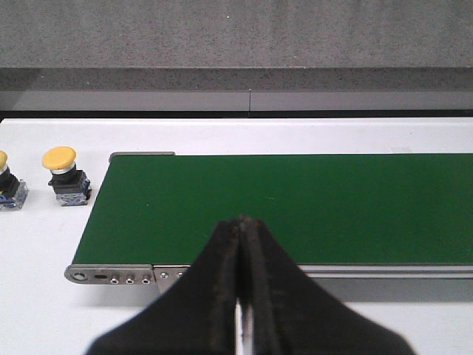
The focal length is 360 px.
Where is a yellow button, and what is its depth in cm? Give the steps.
Location: (60, 158)
Opposite edges: (42, 158), (75, 158)
Apparent span = 75 - 42 = 33 px
Real span ~ 3.7 cm
Distance = focal length * real span / apparent span = 360 * 3.7 / 33 = 40.4 cm
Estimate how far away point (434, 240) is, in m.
0.35
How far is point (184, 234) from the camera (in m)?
0.36
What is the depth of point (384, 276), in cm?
34.2
